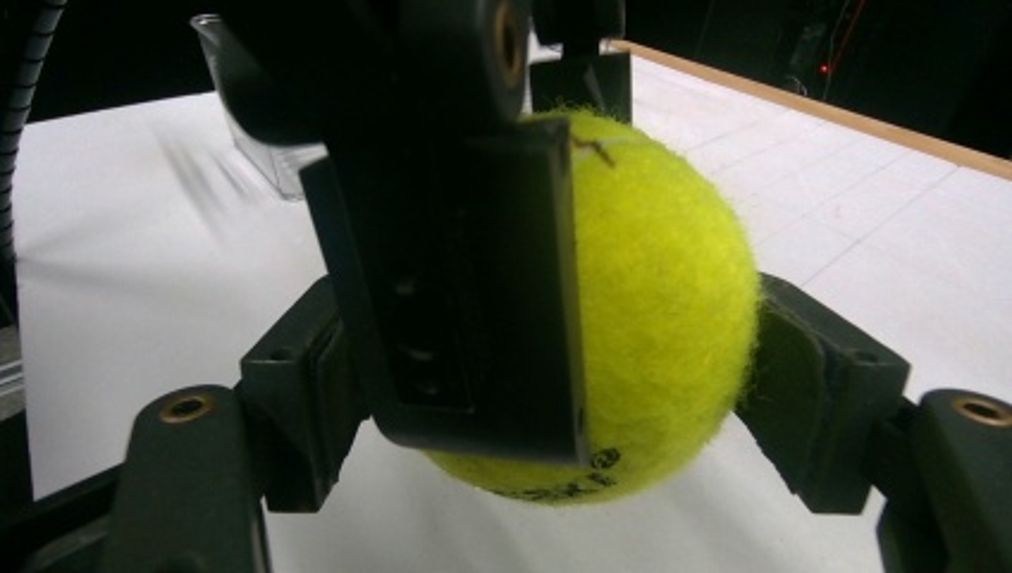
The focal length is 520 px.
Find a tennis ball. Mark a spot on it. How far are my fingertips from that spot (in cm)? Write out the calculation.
Where the fingertips would meet: pixel (546, 316), depth ≈ 11.2 cm
Tennis ball: pixel (664, 266), depth ≈ 5.7 cm
Forward = object depth − fingertip depth = 5.7 − 11.2 = -5.5 cm
Right of the fingertips ≈ 0.9 cm
Down from the fingertips ≈ -0.9 cm
Distance = √(forward² + right² + down²) = √((-5.5)² + 0.9² + (-0.9)²) = 5.6 cm
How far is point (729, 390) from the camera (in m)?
0.07
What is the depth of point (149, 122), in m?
0.34
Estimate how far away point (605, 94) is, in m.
0.12
